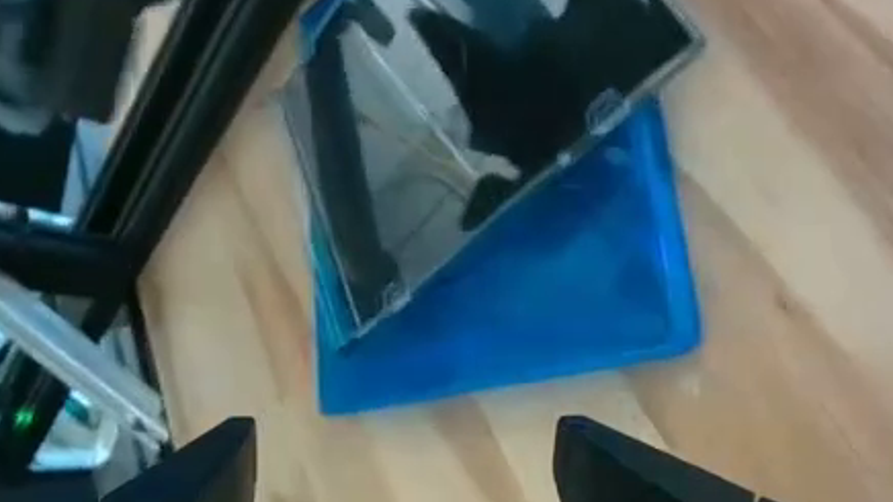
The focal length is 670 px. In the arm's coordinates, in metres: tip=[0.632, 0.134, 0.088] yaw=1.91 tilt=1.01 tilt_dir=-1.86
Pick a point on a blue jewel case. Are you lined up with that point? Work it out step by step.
Blue jewel case: pixel (527, 310)
Going straight down, the gripper lands at: (677, 455)
Offset right in the image ≈ -0.038 m
Offset up in the image ≈ 0.041 m
Image right, in the arm's axes = (cos(yaw), sin(yaw)) = (cos(1.91), sin(1.91)) = (-0.333, 0.943)
Image up, in the arm's axes = (-sin(yaw), cos(yaw)) = (-0.943, -0.333)
Move = offset right × image right + offset up × image up = -0.038 × (-0.333, 0.943) + 0.041 × (-0.943, -0.333) = (-0.026, -0.049) m
New position = tip + move = (0.632, 0.134) + (-0.026, -0.049) = (0.606, 0.085) m
Length of the move = √((-0.026)² + (-0.049)²) = 0.055 m
Lined up (within 0.02 m)? 0.055 ≥ 0.02, so no
